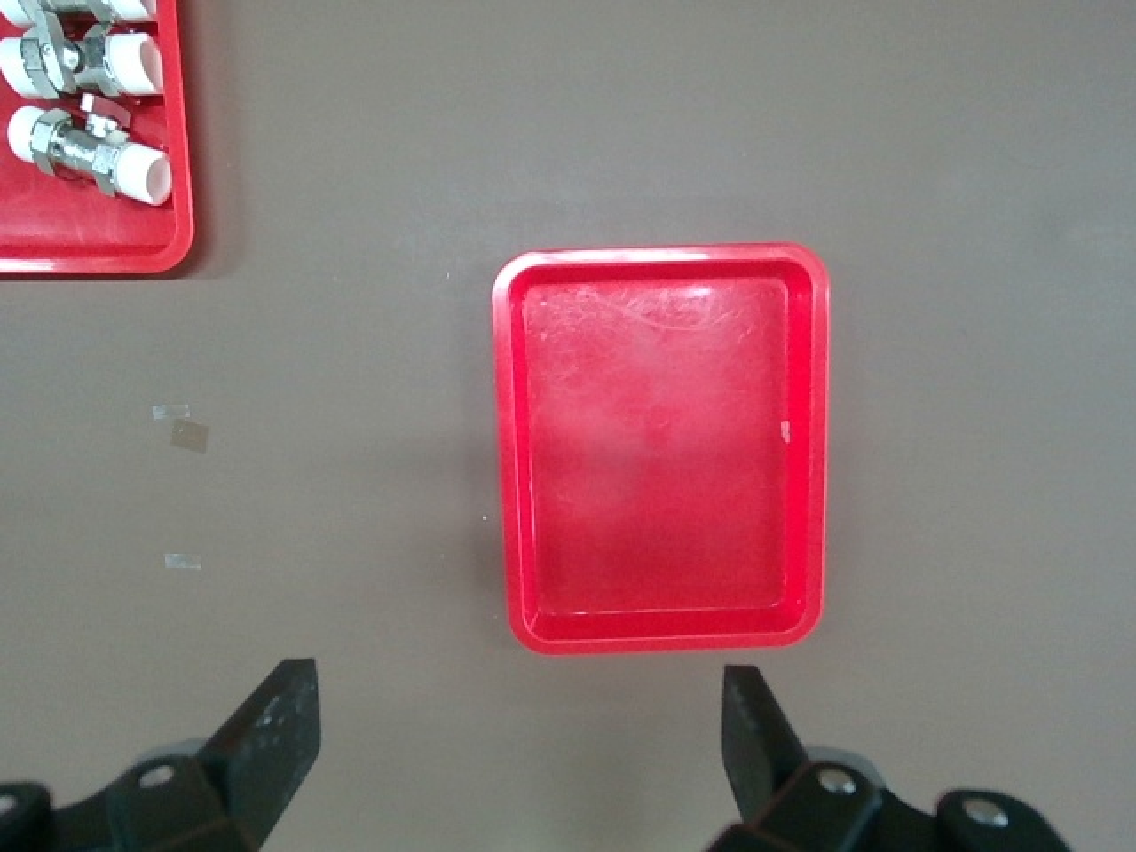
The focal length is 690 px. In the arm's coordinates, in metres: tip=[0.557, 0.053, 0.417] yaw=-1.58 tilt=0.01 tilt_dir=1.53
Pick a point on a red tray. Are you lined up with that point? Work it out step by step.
Red tray: pixel (661, 444)
Where the gripper would land: (558, 441)
Offset right in the image ≈ 0.087 m
Offset up in the image ≈ -0.004 m
Image right, in the arm's axes = (cos(yaw), sin(yaw)) = (cos(-1.58), sin(-1.58)) = (-0.009, -1.000)
Image up, in the arm's axes = (-sin(yaw), cos(yaw)) = (1.000, -0.009)
Move = offset right · image right + offset up · image up = 0.087 · (-0.009, -1.000) + (-0.004) · (1.000, -0.009) = (-0.005, -0.087) m
Goal = tip + move = (0.557, 0.053) + (-0.005, -0.087) = (0.552, -0.034) m
Distance to move = √((-0.005)² + (-0.087)²) = 0.087 m
Lined up (within 0.02 m)? 0.087 ≥ 0.02, so no
